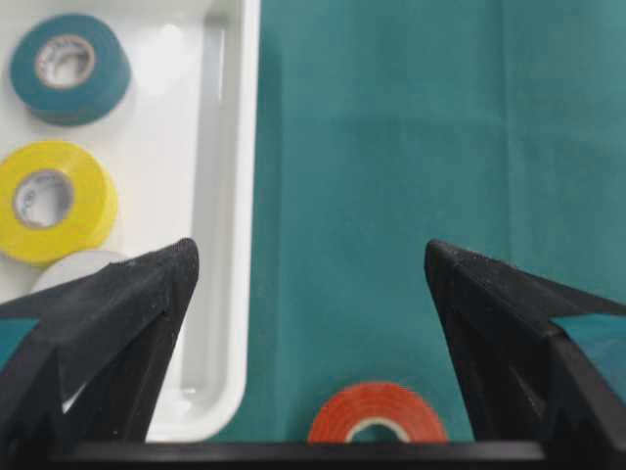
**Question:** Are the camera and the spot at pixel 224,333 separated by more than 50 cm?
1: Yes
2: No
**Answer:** 2

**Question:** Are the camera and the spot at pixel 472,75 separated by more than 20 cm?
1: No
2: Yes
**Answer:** 2

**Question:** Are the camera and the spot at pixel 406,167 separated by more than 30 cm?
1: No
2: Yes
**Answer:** 2

